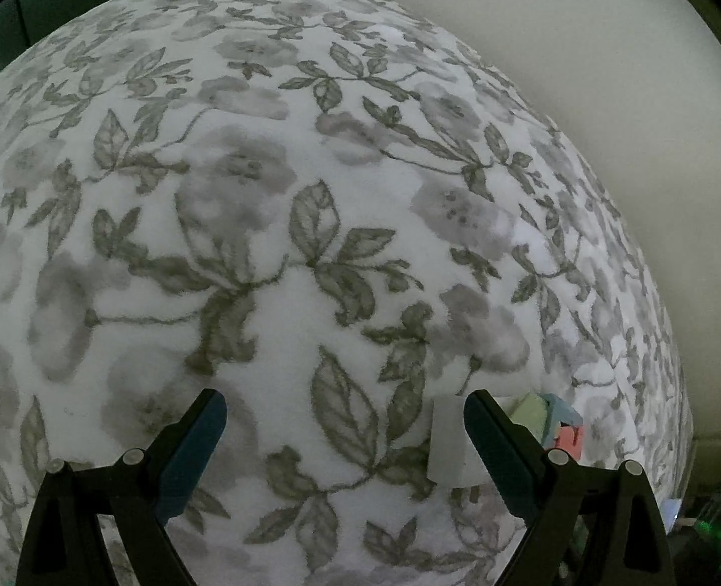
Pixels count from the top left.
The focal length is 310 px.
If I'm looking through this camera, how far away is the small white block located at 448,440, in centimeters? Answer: Approx. 12.4 cm
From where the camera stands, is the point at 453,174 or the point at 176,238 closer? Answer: The point at 176,238
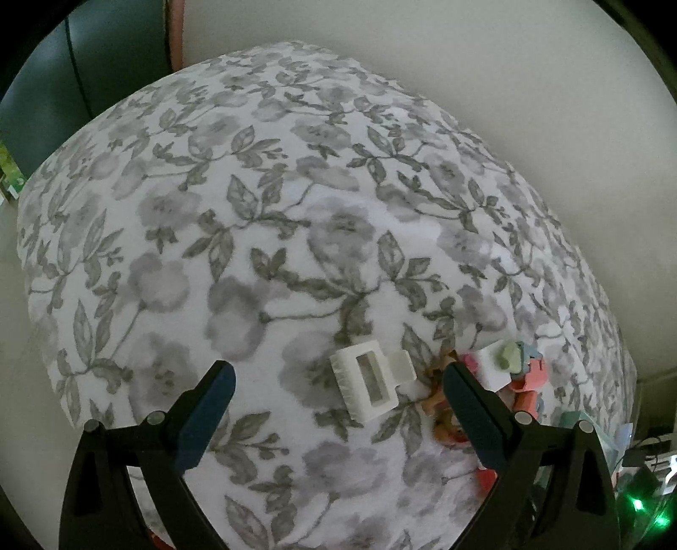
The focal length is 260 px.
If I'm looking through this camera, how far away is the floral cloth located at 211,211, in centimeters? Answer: Approx. 20.8 cm
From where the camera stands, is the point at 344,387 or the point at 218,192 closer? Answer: The point at 344,387
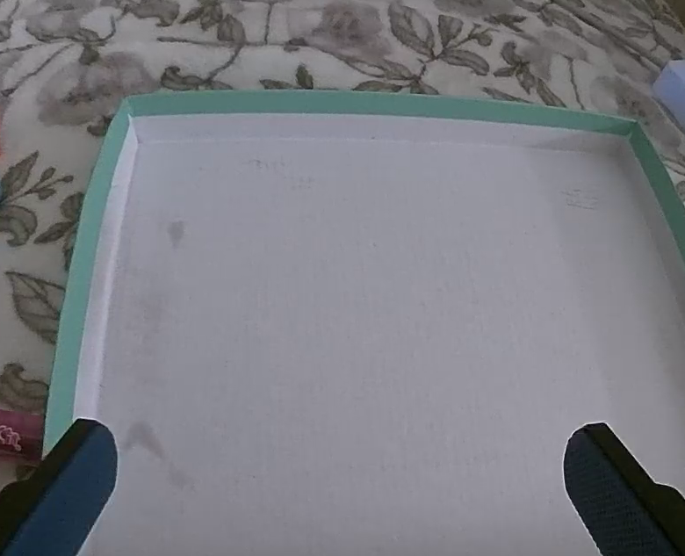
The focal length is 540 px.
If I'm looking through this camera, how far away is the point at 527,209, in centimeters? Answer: Approx. 26.9 cm
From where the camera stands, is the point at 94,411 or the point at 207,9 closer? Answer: The point at 94,411
